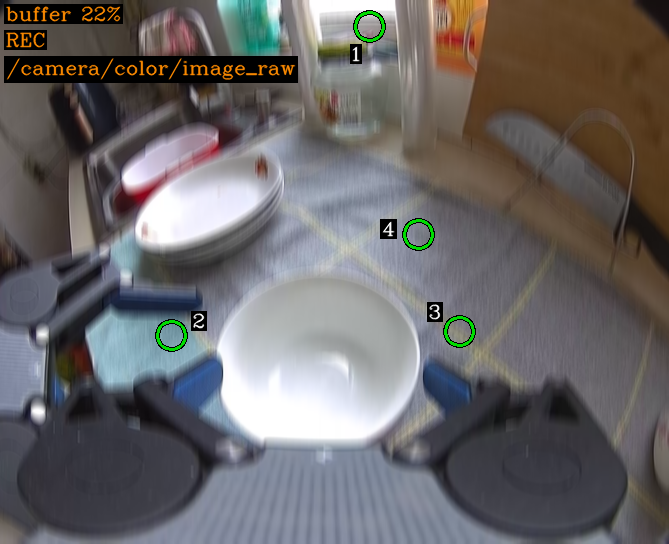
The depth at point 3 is two hundred twenty-seven millimetres.
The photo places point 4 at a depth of two hundred ninety-four millimetres.
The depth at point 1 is four hundred fifty-five millimetres.
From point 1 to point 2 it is six hundred forty millimetres.
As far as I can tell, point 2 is two hundred sixty-eight millimetres from the camera.
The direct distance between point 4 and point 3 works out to one hundred ten millimetres.
